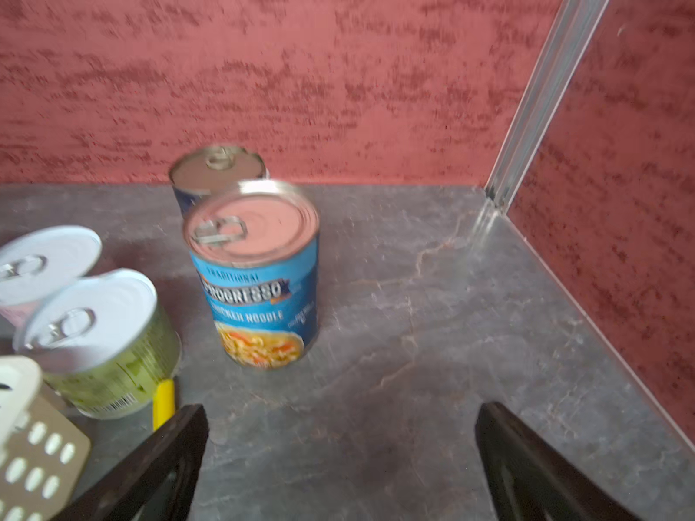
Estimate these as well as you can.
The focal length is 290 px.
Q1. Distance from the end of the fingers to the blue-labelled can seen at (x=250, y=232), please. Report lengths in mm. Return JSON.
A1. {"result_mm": 121}

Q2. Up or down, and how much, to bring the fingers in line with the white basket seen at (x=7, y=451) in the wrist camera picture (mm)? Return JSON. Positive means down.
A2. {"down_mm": 48}

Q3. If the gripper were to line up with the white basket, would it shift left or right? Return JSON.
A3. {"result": "left"}

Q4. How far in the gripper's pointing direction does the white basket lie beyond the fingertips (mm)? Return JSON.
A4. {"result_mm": 19}

